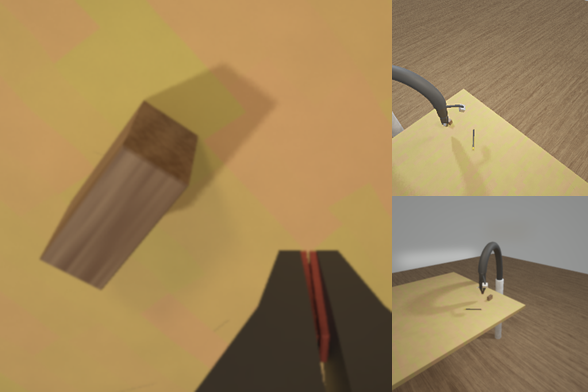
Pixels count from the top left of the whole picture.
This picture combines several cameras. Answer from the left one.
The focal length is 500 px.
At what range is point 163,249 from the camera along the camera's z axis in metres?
0.22

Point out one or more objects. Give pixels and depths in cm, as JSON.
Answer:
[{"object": "block", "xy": [123, 198], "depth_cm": 16.5}]

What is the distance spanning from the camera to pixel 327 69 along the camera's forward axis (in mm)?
171

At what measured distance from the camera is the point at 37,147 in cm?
20.0

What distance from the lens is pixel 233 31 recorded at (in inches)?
6.59

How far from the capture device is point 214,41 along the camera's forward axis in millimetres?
170

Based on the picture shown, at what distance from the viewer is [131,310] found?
0.24 metres

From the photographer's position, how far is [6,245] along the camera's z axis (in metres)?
0.23
